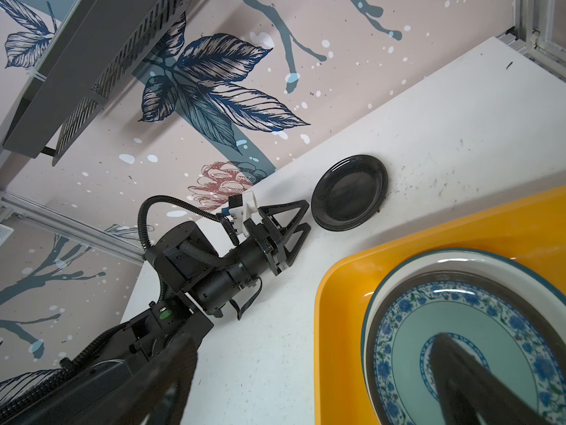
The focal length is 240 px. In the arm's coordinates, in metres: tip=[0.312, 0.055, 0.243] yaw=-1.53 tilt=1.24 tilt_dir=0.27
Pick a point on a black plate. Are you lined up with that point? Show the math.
Black plate: at (350, 192)
Where the gripper would land if lowered straight down: (425, 387)
Error right in the picture ≈ -0.057 m
Error up in the picture ≈ 0.281 m
Picture right, in the arm's axes = (cos(yaw), sin(yaw)) = (cos(-1.53), sin(-1.53)) = (0.041, -0.999)
Picture up, in the arm's axes = (-sin(yaw), cos(yaw)) = (0.999, 0.041)
Move = error right × picture right + error up × picture up = -0.057 × (0.041, -0.999) + 0.281 × (0.999, 0.041) = (0.278, 0.068) m
New position = tip + move = (0.312, 0.055) + (0.278, 0.068) = (0.590, 0.123) m
Distance to move = √(0.278² + 0.068²) = 0.286 m
Lined up (within 0.02 m)? 0.286 ≥ 0.02, so no
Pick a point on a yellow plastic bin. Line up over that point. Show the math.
Yellow plastic bin: at (342, 331)
Where the gripper would land if lowered straight down: (425, 387)
Error right in the picture ≈ -0.088 m
Error up in the picture ≈ 0.061 m
Picture right, in the arm's axes = (cos(yaw), sin(yaw)) = (cos(-1.53), sin(-1.53)) = (0.041, -0.999)
Picture up, in the arm's axes = (-sin(yaw), cos(yaw)) = (0.999, 0.041)
Move = error right × picture right + error up × picture up = -0.088 × (0.041, -0.999) + 0.061 × (0.999, 0.041) = (0.057, 0.090) m
New position = tip + move = (0.312, 0.055) + (0.057, 0.090) = (0.369, 0.145) m
Distance to move = √(0.057² + 0.090²) = 0.107 m
Lined up before moving (within 0.02 m)? 0.107 ≥ 0.02, so no
